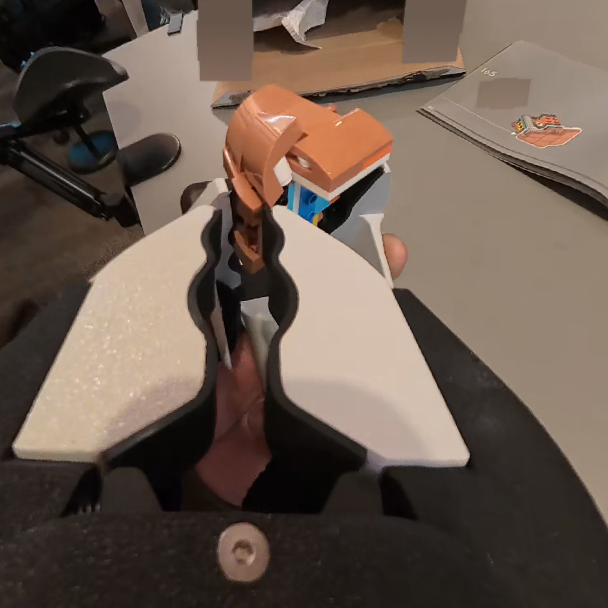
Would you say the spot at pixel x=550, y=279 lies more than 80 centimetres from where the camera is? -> no
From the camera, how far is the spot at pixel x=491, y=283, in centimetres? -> Roughly 32.8 centimetres from the viewpoint.
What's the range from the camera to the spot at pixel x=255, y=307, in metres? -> The spot at pixel x=255, y=307 sits about 0.225 metres away.
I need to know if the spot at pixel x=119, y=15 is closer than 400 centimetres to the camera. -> yes
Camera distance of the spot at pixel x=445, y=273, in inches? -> 13.2 inches or so.
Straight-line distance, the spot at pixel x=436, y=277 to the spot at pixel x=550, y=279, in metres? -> Roughly 0.070 metres.
